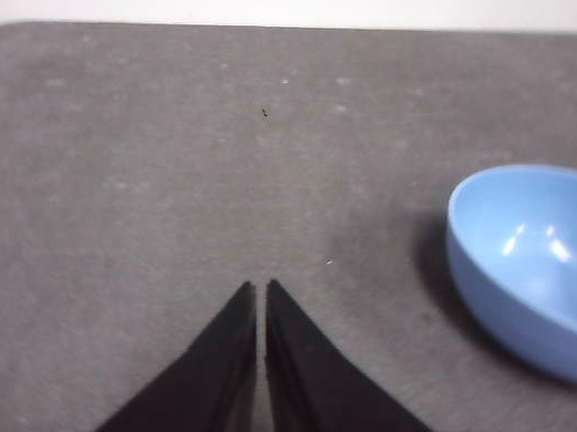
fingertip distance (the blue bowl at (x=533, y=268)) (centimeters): 24
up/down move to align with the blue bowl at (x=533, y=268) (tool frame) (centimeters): down by 8
